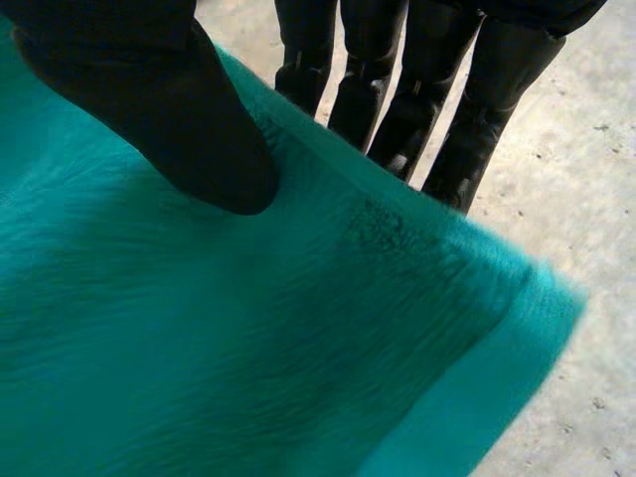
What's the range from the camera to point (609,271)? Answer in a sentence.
In this image, the depth of point (609,271) is roughly 58.3 cm.
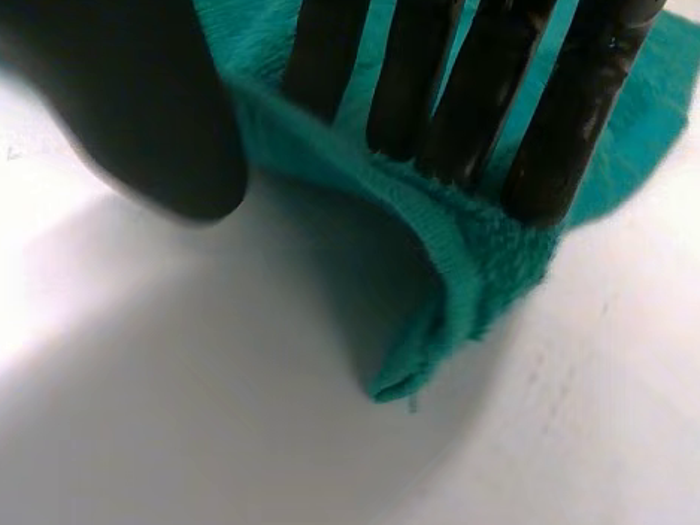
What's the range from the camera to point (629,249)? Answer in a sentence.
In this image, the depth of point (629,249) is roughly 17.9 cm.
